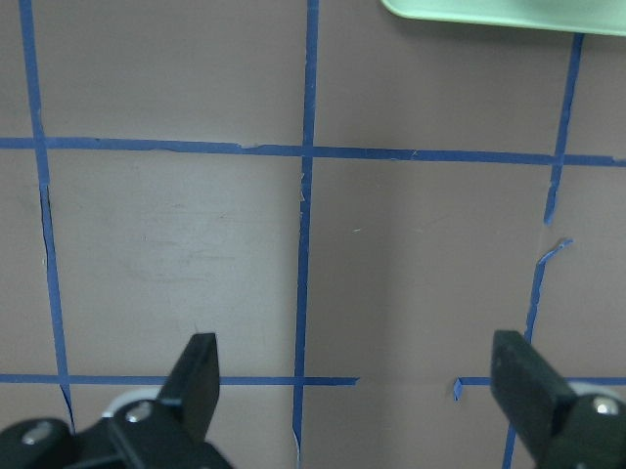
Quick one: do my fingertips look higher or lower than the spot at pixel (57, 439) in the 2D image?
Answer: higher
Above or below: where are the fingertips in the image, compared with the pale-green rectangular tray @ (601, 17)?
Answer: below
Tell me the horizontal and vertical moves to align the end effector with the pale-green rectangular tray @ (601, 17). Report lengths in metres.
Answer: right: 0.230; up: 0.176
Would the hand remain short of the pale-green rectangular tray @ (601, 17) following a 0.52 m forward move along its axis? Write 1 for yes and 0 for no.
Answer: 0
